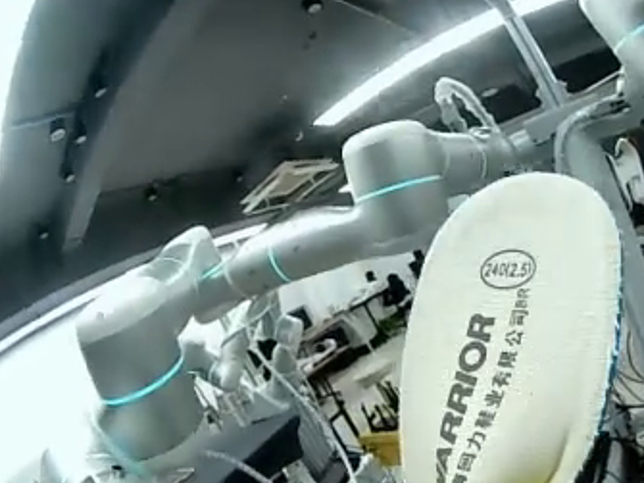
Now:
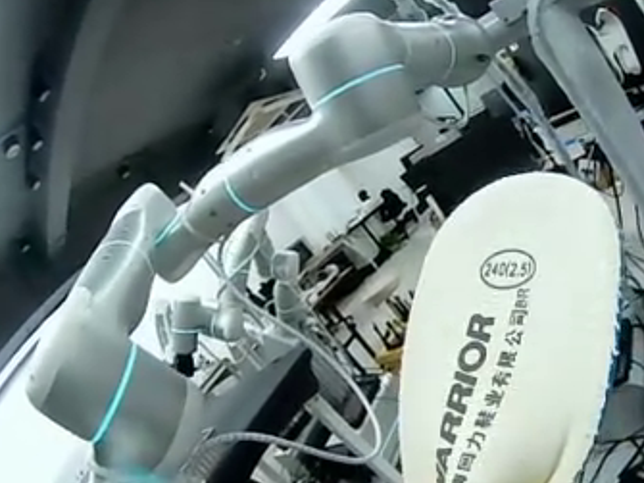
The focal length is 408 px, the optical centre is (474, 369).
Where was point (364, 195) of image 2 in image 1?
[370, 276]
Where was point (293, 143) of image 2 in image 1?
[334, 229]
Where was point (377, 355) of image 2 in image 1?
[361, 434]
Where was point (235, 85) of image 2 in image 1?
[272, 140]
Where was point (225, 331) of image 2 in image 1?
[222, 380]
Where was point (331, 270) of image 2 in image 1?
[329, 344]
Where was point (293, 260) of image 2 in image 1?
[297, 327]
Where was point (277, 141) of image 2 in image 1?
[320, 223]
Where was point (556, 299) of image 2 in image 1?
moved
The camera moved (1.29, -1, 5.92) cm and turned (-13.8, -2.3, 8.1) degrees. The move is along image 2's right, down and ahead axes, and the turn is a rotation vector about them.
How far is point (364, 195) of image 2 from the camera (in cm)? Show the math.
Same point in image 1: (370, 276)
Lens distortion: too large to triangulate
Depth ≈ 594.1 cm
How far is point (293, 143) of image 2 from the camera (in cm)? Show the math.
Same point in image 1: (334, 229)
Lens distortion: too large to triangulate
Depth ≈ 37.7 cm
